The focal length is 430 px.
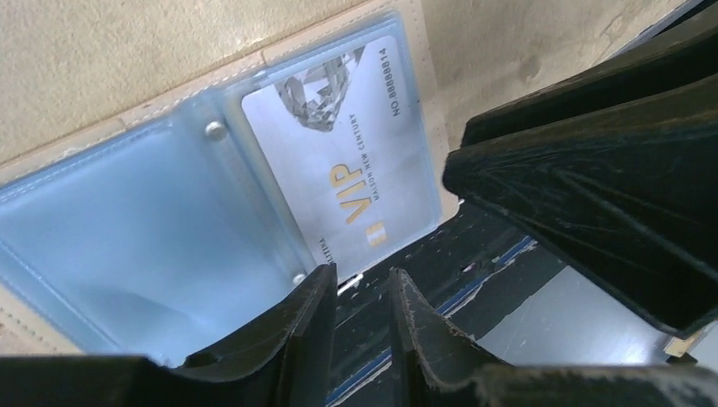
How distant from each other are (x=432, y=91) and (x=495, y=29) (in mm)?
36

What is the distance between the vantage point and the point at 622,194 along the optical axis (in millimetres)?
107

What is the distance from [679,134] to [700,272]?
0.039m

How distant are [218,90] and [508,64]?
4.84 inches

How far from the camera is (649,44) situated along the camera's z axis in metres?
0.116

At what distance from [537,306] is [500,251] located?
0.080 metres

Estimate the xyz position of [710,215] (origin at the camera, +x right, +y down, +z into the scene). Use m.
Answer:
(0.085, 0.003, 0.097)

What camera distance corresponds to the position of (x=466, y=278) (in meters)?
0.233

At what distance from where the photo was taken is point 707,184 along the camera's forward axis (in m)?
0.094

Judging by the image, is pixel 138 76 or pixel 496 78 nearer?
pixel 138 76

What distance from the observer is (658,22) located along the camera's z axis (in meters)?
0.222

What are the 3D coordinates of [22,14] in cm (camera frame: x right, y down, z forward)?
(-7.7, -4.3, 10.3)

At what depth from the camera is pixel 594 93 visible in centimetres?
12.0

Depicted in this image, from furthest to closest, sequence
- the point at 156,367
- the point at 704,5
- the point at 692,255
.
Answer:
the point at 704,5 → the point at 692,255 → the point at 156,367

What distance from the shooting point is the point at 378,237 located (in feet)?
0.593

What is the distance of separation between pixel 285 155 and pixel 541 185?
3.21 inches

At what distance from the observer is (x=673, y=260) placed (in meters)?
0.108

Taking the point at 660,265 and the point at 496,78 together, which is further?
the point at 496,78

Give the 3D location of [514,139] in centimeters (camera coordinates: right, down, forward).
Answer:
(4.4, -1.8, 11.9)

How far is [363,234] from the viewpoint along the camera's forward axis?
17.6 centimetres

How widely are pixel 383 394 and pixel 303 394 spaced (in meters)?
0.183

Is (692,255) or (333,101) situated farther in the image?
(333,101)

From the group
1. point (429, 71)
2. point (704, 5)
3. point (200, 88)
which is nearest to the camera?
point (200, 88)
